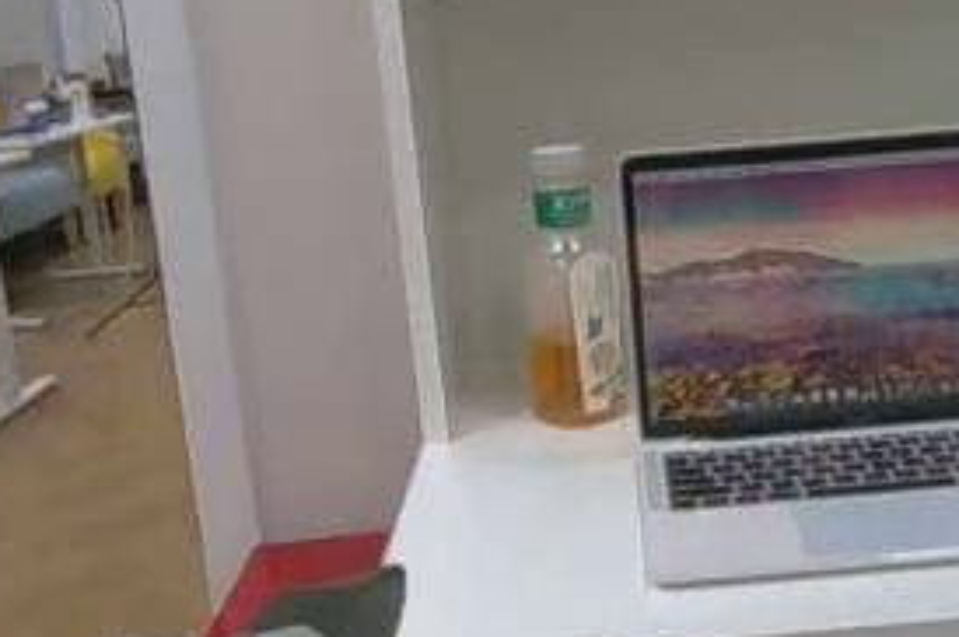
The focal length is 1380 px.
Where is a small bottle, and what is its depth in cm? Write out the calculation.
Location: (579, 383)
Edges: (562, 144), (579, 424)
Apparent span = √((579 - 562)² + (424 - 144)²) = 281 px
Physical span ≈ 20.5 cm
Distance = focal length × physical span / apparent span = 1380 × 20.5 / 281 = 100.7 cm
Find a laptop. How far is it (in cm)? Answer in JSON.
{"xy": [859, 313], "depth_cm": 89.7}
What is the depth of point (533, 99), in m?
1.183
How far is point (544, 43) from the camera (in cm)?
117.4
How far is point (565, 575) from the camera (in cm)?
75.9
